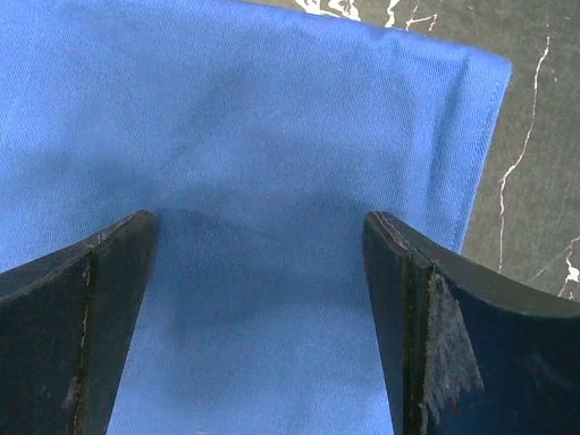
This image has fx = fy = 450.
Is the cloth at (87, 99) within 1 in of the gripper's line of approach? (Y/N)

N

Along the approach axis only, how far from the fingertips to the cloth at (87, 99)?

1.1 in

